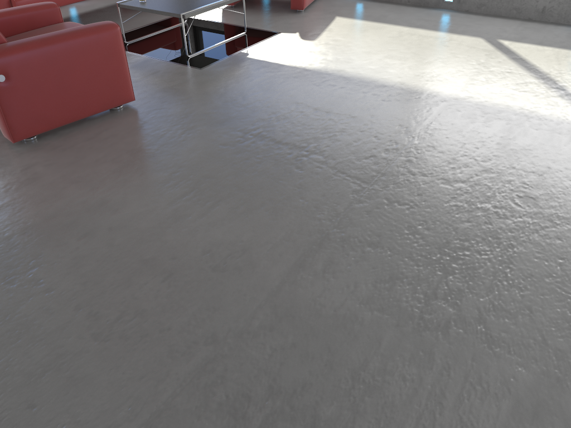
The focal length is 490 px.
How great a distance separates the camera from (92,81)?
3.77 metres

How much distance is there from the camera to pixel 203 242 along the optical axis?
266 cm

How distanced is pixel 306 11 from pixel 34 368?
5.72m

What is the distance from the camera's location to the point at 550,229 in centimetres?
270

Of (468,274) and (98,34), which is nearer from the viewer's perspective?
(468,274)

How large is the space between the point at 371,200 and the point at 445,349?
1.11 m

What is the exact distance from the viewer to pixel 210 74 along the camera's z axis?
15.4ft

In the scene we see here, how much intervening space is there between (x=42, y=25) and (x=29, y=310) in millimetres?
3032

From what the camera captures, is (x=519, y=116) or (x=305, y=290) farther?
(x=519, y=116)

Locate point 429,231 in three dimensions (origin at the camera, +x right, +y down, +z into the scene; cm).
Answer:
(79, 10, 271)

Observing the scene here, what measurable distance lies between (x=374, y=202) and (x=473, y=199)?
0.59m

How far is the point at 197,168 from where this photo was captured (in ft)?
10.8

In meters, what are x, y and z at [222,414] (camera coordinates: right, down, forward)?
(-0.24, 0.75, 1.84)

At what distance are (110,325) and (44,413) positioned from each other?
1.46ft

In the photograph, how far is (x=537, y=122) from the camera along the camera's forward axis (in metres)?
3.76

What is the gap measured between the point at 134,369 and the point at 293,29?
15.8 ft

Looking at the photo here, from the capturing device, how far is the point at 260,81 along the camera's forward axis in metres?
4.54

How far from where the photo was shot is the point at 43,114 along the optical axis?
11.8 feet

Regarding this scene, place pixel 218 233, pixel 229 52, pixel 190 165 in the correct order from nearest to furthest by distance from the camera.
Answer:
pixel 218 233 < pixel 190 165 < pixel 229 52

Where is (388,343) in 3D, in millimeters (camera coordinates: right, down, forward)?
(436, 547, 2097)

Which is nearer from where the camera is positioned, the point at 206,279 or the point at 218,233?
the point at 206,279

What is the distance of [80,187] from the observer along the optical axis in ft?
10.3

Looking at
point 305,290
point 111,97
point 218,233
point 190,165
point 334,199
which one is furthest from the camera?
point 111,97
